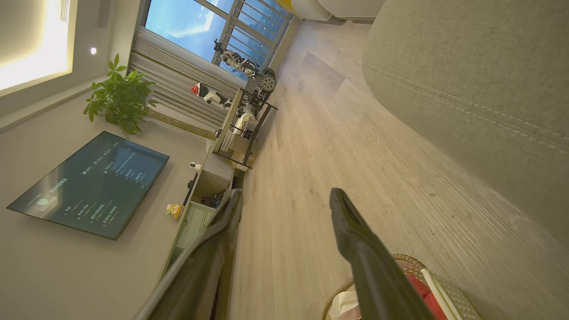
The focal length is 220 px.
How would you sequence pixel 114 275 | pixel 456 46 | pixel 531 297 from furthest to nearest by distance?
1. pixel 114 275
2. pixel 531 297
3. pixel 456 46

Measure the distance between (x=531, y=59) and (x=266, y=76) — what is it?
10.939ft

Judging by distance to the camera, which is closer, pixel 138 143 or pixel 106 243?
pixel 106 243

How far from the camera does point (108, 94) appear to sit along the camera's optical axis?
3011 millimetres

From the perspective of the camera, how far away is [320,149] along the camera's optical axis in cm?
118.3

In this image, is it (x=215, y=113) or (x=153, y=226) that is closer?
(x=153, y=226)

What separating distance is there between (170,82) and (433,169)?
3.947 metres

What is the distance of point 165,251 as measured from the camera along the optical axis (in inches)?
73.04

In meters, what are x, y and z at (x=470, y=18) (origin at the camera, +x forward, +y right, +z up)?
(0.201, 0.174, 0.133)

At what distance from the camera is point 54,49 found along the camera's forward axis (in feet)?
8.226

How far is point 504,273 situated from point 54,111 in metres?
4.015

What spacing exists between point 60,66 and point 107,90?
55.2cm

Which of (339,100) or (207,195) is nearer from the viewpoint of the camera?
(339,100)

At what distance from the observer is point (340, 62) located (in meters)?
1.387

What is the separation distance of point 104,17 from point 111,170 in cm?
235.2

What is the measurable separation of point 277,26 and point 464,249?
12.725 feet

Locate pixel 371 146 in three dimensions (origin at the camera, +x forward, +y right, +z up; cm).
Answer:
(82.4, 32.4, 5.2)

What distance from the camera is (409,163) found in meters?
0.647

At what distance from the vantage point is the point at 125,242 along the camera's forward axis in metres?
1.778

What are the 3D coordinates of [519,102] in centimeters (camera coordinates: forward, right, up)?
(15.7, 17.3, 4.3)

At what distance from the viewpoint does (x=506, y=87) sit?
16.5 centimetres

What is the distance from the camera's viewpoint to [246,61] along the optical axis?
3227mm

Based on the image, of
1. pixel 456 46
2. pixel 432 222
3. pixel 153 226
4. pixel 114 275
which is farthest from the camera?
pixel 153 226
